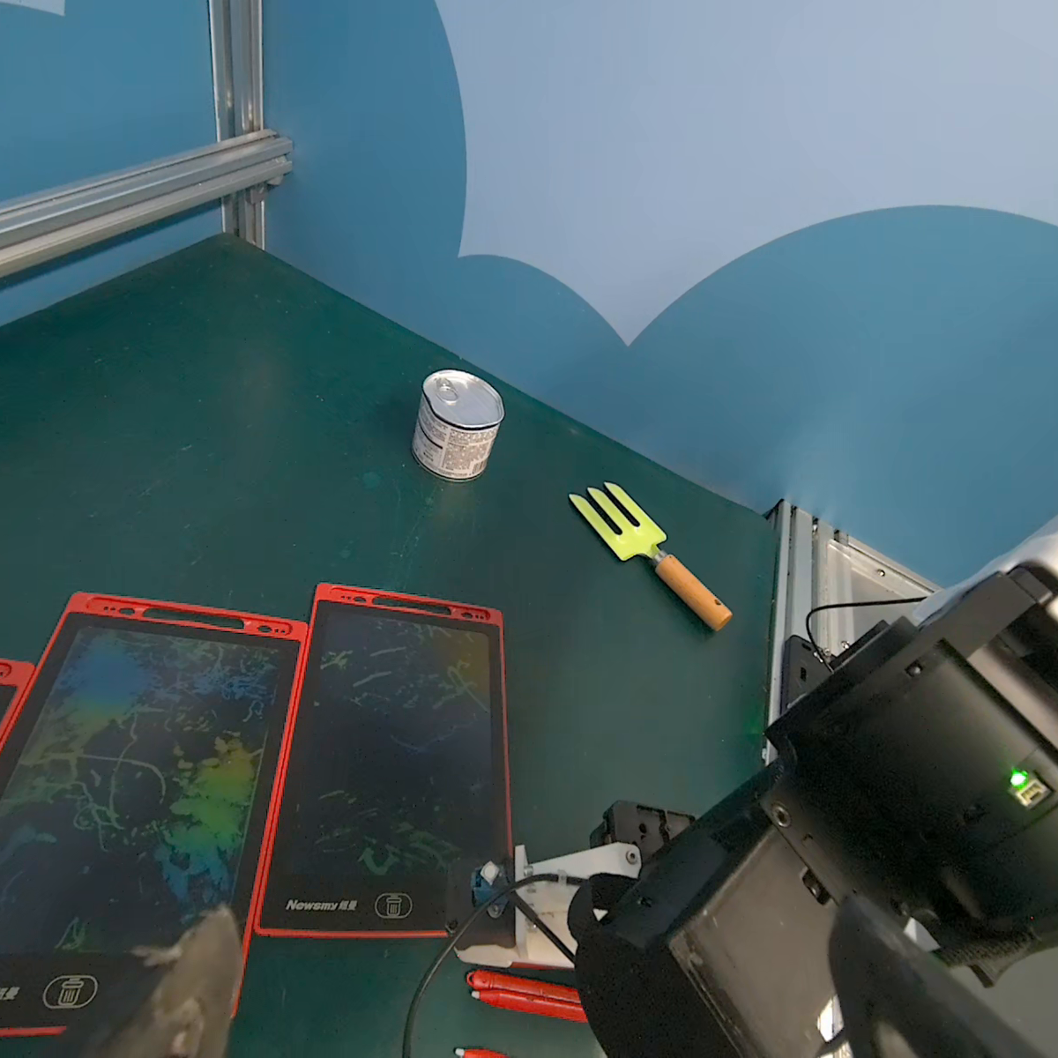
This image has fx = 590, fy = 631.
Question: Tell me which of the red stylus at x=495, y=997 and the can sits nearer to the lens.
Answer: red stylus

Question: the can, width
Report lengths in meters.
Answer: 0.068

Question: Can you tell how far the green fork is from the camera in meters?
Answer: 0.577

